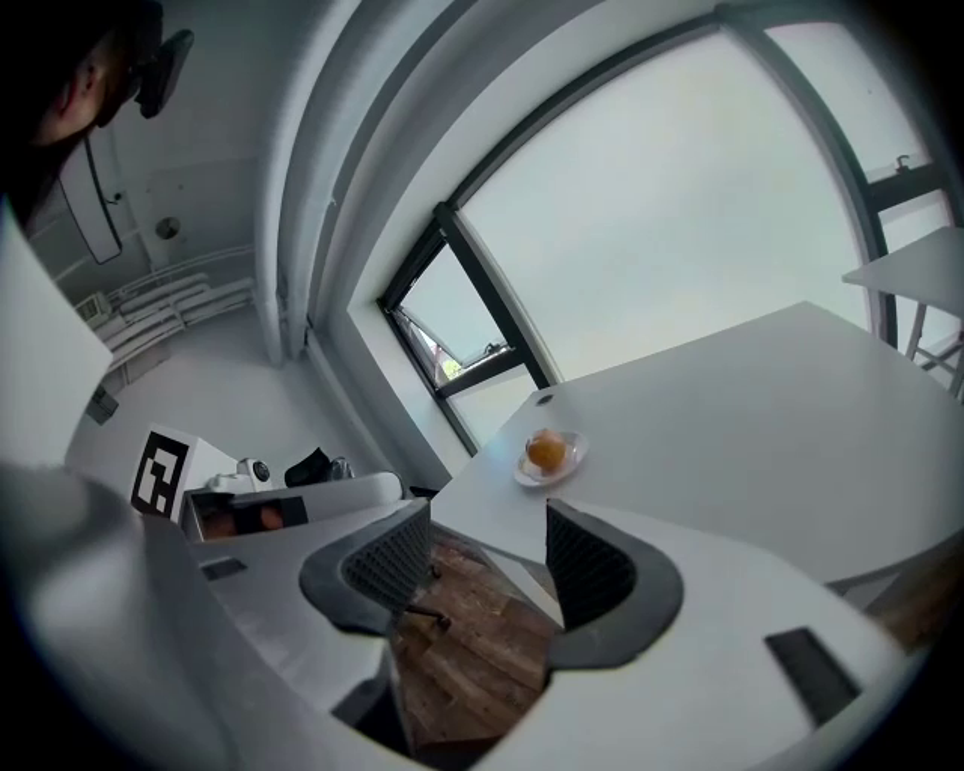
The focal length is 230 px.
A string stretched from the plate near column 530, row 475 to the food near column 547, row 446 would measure 7.4 centimeters.
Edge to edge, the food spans 6.9 centimeters.
